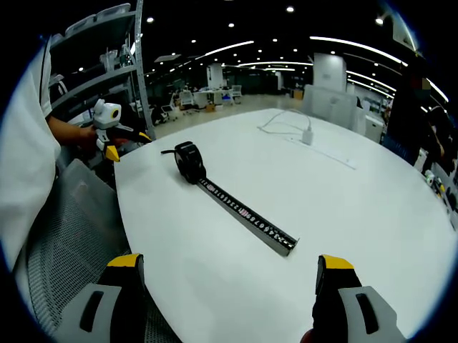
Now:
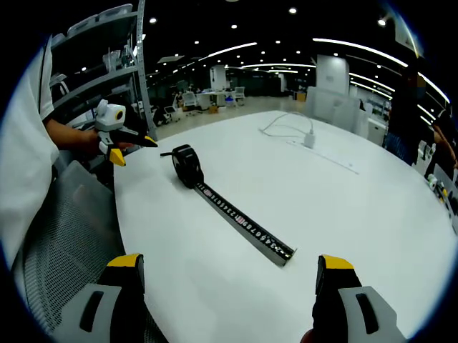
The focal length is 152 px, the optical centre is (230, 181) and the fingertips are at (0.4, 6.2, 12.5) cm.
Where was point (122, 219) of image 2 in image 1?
[124, 217]
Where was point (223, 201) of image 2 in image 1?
[226, 196]
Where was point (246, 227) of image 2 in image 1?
[250, 219]
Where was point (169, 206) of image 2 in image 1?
[170, 202]
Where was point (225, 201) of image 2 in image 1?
[228, 196]
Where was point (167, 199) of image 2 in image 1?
[168, 195]
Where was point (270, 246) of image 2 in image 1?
[274, 237]
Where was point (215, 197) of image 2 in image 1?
[218, 192]
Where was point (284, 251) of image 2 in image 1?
[288, 241]
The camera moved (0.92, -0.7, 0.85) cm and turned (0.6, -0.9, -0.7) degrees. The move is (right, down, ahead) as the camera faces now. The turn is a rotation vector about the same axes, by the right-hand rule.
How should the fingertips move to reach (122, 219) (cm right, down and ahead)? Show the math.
Match in image 1: (124, 217)
Lens distortion: too large to triangulate
Depth by eye ≈ 25.3 cm
Right of the camera ≈ -22.8 cm
Down from the camera ≈ 8.0 cm
Offset = (right, down, depth) - fingertips = (-22.8, 8.0, 25.3) - (0.4, 6.2, 12.5) = (-23.2, 1.8, 12.8) cm
Between the fingers? no
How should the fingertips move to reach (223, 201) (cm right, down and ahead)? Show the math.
Match in image 1: (226, 196)
Lens distortion: small
Corrected for the turn = (226, 196) rotated by (-0.6, 0.9, 0.7) degrees = (228, 198)
Shift in x = 228 - 223 = 5 px, too small to triangulate
Depth by eye ≈ 27.8 cm
Right of the camera = (x - centre x) · depth / focal length = (223 - 230) · 27.8 / 152 = -1.3 cm
Down from the camera = (y - centre y) · depth / focal length = (201 - 181) · 27.8 / 152 = 3.7 cm
Offset = (right, down, depth) - fingertips = (-1.3, 3.7, 27.8) - (0.4, 6.2, 12.5) = (-1.7, -2.5, 15.3) cm
Between the fingers? no
